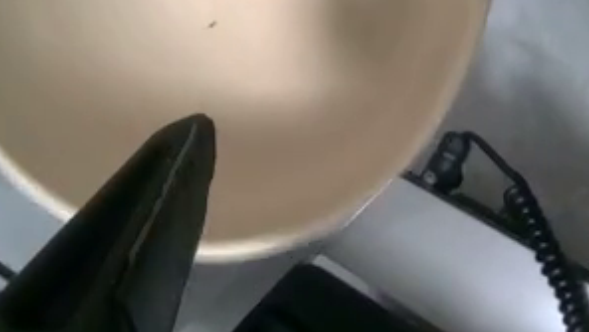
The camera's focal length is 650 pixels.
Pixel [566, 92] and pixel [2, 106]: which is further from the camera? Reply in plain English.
The more distant is pixel [566, 92].
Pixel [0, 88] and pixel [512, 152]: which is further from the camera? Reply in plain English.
The more distant is pixel [512, 152].
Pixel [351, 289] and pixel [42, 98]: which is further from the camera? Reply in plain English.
The more distant is pixel [351, 289].
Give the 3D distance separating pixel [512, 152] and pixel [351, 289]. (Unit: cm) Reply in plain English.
Around 27 cm.
